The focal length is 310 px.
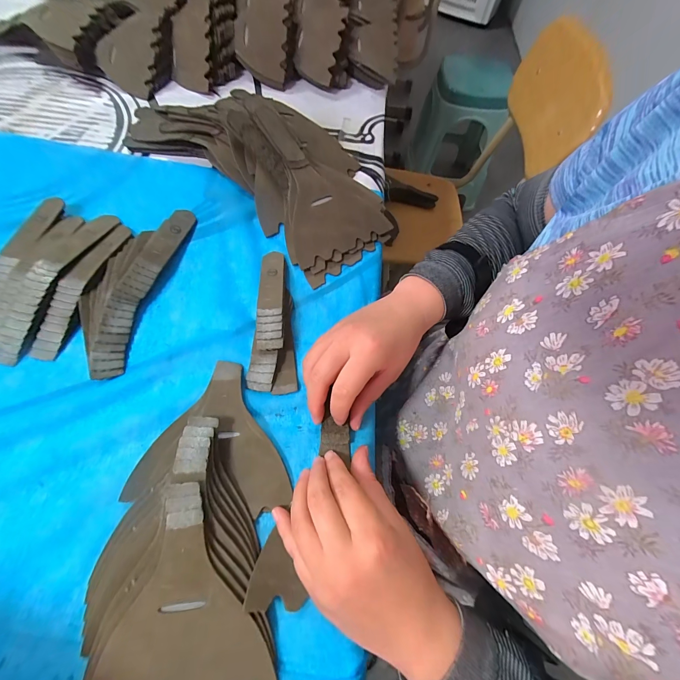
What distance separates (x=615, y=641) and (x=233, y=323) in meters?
0.343

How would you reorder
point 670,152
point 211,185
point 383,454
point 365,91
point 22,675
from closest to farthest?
point 670,152
point 22,675
point 383,454
point 211,185
point 365,91

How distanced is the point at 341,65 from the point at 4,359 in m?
0.618

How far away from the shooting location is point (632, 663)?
0.146 m

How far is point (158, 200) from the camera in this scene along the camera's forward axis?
384 millimetres

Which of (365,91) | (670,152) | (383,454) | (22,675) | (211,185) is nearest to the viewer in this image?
(670,152)

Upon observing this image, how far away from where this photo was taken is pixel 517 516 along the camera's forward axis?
0.193m

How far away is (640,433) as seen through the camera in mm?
155

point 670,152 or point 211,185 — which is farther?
point 211,185

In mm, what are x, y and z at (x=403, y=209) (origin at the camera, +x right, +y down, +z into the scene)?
(179, -366, 856)

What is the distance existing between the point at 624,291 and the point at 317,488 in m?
0.233

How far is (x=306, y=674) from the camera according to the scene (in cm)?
21.6

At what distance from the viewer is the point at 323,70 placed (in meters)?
0.500

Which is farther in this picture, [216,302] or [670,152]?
[216,302]

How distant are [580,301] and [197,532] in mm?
305

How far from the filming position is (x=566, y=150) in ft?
2.289

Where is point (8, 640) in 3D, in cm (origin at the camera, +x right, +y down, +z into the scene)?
(-23.2, 21.0, 21.4)

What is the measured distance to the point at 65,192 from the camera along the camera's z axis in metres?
0.379

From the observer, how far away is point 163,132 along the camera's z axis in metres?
0.417

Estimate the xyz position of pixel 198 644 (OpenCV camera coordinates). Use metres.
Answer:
(-0.097, 0.208, 0.209)

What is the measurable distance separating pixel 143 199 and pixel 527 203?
1.487 feet

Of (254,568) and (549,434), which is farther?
(254,568)

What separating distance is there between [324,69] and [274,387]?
0.531 meters
